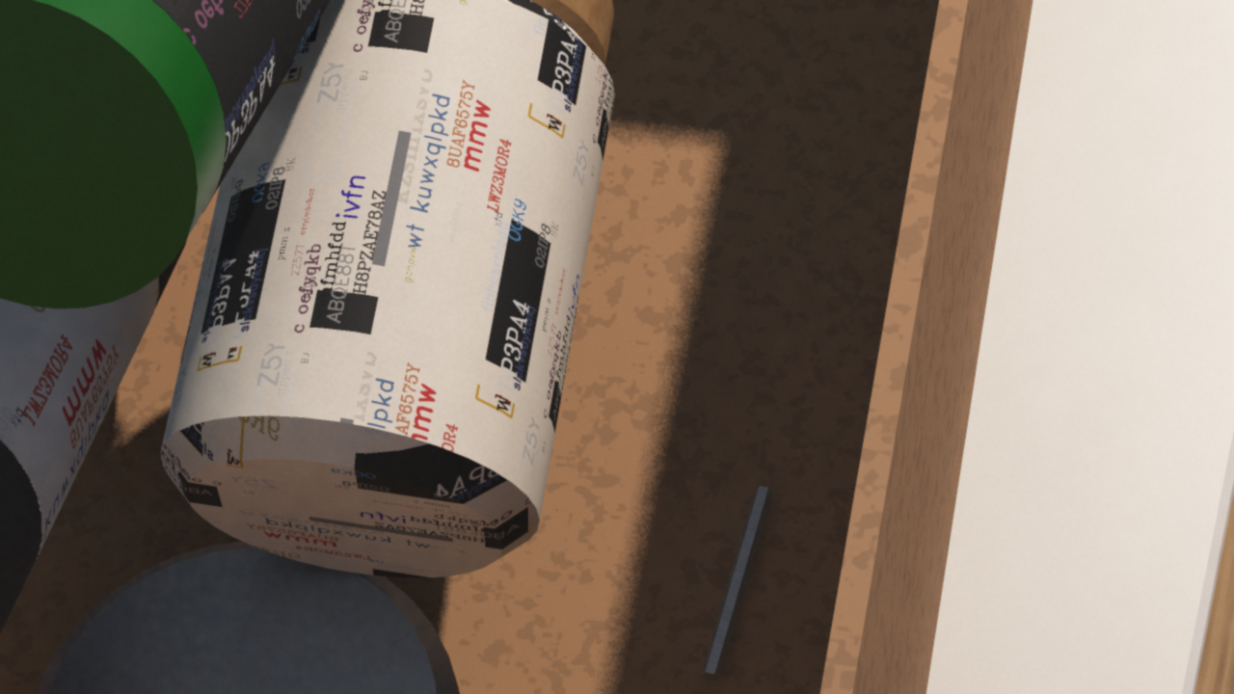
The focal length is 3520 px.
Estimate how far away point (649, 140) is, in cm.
79.0
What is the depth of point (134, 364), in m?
0.766
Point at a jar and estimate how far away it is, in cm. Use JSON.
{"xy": [397, 287], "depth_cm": 64.4}
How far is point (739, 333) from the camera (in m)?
0.760
